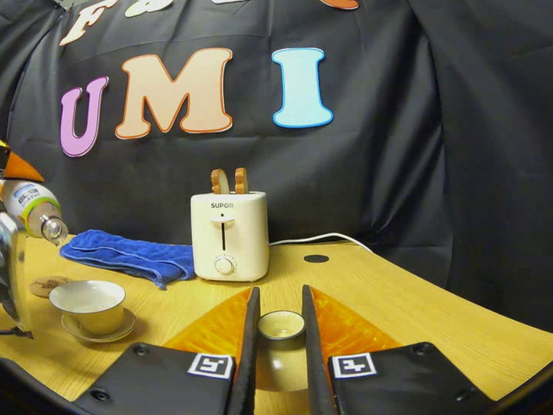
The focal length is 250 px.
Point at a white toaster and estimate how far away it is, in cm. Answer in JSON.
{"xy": [228, 235], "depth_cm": 40.2}
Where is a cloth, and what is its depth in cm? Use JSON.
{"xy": [129, 257], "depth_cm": 41.3}
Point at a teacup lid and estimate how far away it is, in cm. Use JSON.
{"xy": [281, 353], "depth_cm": 9.5}
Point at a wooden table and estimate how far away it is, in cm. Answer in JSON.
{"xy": [407, 318], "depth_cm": 23.7}
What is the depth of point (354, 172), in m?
0.662
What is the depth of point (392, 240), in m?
0.669
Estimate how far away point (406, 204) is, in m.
0.644
